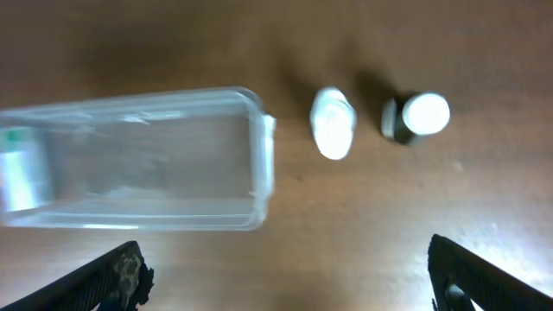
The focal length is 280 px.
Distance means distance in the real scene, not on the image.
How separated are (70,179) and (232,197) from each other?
25.5 cm

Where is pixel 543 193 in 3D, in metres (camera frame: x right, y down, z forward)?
(0.288, 0.042, 0.296)

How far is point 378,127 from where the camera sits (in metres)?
0.325

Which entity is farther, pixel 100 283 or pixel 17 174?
pixel 17 174

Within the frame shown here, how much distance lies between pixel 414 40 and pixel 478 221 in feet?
0.706

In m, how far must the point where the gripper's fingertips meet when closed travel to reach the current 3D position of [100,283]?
0.050

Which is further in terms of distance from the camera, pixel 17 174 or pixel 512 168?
pixel 17 174

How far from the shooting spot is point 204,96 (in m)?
0.364

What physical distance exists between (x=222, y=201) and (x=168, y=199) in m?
0.078

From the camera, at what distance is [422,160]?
1.041 feet

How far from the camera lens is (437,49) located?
0.307 meters

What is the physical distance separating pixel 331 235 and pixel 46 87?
0.458m

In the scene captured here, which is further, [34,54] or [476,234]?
[34,54]

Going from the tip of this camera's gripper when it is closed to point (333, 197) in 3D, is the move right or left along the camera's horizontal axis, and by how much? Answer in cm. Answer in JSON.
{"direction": "right", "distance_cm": 7.3}

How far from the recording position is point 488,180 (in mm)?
305

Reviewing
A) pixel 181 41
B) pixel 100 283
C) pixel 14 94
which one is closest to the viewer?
pixel 100 283

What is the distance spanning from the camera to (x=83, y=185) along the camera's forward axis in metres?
0.409

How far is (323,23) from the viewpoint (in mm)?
329

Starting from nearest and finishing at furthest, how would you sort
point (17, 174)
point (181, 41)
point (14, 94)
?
point (181, 41), point (17, 174), point (14, 94)

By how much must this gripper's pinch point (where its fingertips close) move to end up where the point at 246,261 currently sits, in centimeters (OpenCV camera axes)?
(-3.6, 10.5, 27.2)

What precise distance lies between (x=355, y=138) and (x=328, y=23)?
0.139 meters

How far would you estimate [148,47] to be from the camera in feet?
1.231

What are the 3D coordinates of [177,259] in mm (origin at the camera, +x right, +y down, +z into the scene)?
(-134, 146, 387)

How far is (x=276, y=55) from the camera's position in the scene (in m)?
0.342

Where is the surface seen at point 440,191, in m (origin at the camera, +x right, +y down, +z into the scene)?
(0.189, 0.042, 0.316)

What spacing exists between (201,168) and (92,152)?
0.565 ft

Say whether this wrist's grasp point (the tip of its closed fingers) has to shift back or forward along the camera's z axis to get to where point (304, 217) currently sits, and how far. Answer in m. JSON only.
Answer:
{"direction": "forward", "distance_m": 0.253}
